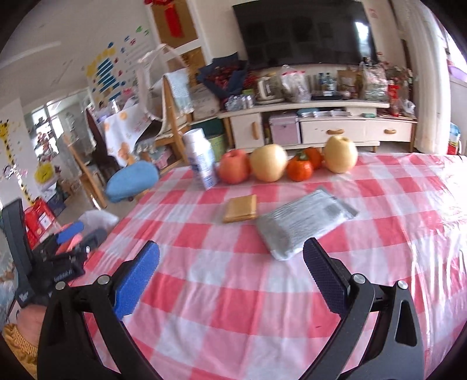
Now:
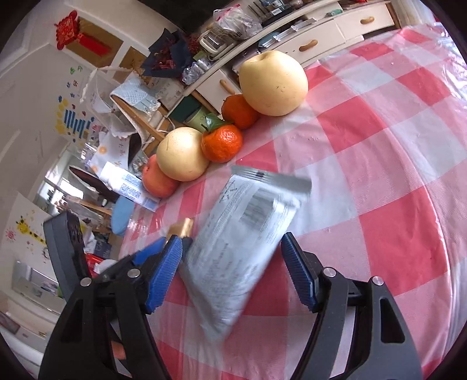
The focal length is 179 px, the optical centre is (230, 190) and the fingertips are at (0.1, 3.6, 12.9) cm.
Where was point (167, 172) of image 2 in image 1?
[255, 167]
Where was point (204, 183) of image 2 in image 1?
[277, 187]
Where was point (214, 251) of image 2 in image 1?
[303, 215]
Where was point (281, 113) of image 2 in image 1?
[337, 171]
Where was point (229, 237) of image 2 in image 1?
[315, 212]
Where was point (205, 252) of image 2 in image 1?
[294, 213]
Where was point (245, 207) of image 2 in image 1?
[326, 205]
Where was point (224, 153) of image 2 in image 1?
[303, 176]
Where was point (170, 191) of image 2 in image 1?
[239, 181]
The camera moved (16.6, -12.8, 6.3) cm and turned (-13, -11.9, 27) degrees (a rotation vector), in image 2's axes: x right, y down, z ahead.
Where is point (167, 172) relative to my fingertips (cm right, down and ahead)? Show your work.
Same point in image 1: (255, 167)
Lens distortion: small
Corrected for the turn = (255, 167) rotated by (13, 11.9, -27) degrees = (271, 104)
Parallax in x = 271 − 167 = 104 px
Pixels from centre = 271 − 230 = 41 px
Depth = (focal length × move right − pixels from centre × move ahead) ÷ parallax = (179 × 16.6 − 41 × 6.3) ÷ 104 = (2971.4 − 258.3) ÷ 104 = 2713.1 ÷ 104 = 26.1 cm
Right of the camera ≈ -9.7 cm
Down from the camera ≈ -2.7 cm
From the fingertips = (right, down, depth) − fingertips = (-9.7, -2.7, 26.1) − (0.1, 3.6, 12.9) = (-9.8, -6.3, 13.2) cm
Is that point where the fingertips would close? no
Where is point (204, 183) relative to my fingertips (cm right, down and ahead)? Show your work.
Same point in image 1: (277, 187)
Lens distortion: small
Corrected for the turn = (277, 187) rotated by (13, 11.9, -27) degrees = (304, 111)
Parallax in x = 304 − 204 = 100 px
Pixels from centre = 304 − 230 = 74 px
Depth = (focal length × move right − pixels from centre × move ahead) ÷ parallax = (179 × 16.6 − 74 × 6.3) ÷ 100 = (2971.4 − 466.2) ÷ 100 = 2505.2 ÷ 100 = 25.1 cm
Right of the camera = (x − centre x) × depth ÷ focal length = (204 − 230) × 25.1 ÷ 179 = -3.6 cm
Down from the camera = (y − centre y) × depth ÷ focal length = (183 − 190) × 25.1 ÷ 179 = -1.0 cm
From the fingertips = (right, down, depth) − fingertips = (-3.6, -1.0, 25.1) − (0.1, 3.6, 12.9) = (-3.7, -4.6, 12.2) cm
Is that point where the fingertips would close? no
